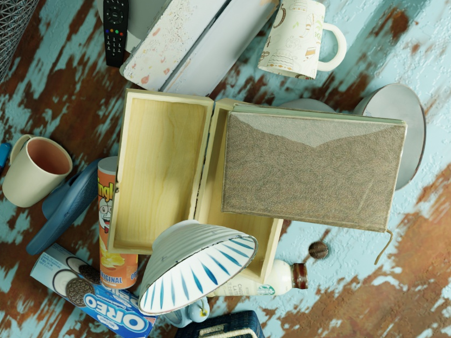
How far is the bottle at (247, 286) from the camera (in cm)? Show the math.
Opposite edges: (216, 289), (307, 286)
Real span parallel to the image plane ≈ 14.4 cm
Apparent span = √((307 − 216)² + (289 − 286)²) = 91 px
Focal length ≈ 500 px
Depth = focal length × real span / apparent span = 500 × 14.4 / 91 = 79.1 cm
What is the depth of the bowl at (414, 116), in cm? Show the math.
Opposite edges: (368, 95), (413, 177)
Real span parallel to the image plane ≈ 13.0 cm
Apparent span = √((413 − 368)² + (177 − 95)²) = 94 px
Depth = focal length × real span / apparent span = 500 × 13.0 / 94 = 69.1 cm
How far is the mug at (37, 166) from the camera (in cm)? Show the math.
Opposite edges: (56, 142), (8, 200)
Real span parallel to the image plane ≈ 12.5 cm
Apparent span = √((56 − 8)² + (200 − 142)²) = 75 px
Depth = focal length × real span / apparent span = 500 × 12.5 / 75 = 83.3 cm
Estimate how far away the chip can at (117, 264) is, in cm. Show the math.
Opposite edges: (114, 156), (119, 288)
Real span parallel to the image plane ≈ 21.2 cm
Apparent span = √((119 − 114)² + (288 − 156)²) = 132 px
Depth = focal length × real span / apparent span = 500 × 21.2 / 132 = 80.3 cm
